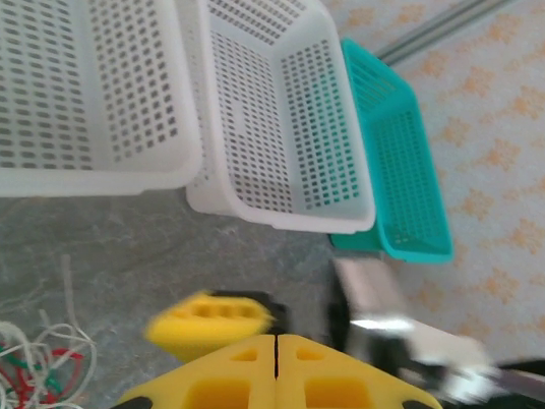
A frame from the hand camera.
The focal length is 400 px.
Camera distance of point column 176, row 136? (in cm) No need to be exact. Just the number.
33
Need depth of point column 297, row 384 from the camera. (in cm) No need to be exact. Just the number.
7
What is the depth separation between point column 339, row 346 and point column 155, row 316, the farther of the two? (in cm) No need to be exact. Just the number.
19
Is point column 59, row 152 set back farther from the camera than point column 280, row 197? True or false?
false
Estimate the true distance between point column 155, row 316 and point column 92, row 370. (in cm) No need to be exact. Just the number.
7
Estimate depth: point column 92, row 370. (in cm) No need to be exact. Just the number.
32
